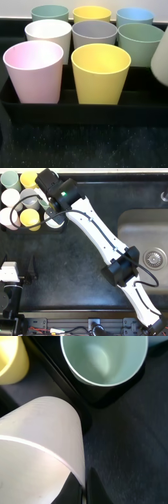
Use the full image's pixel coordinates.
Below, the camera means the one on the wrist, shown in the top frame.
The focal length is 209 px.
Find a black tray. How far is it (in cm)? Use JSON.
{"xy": [101, 112], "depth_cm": 26.4}
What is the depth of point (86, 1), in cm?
44.9
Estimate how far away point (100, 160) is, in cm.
23.9
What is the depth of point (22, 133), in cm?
26.8
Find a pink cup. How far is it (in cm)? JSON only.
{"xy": [33, 70], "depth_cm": 24.2}
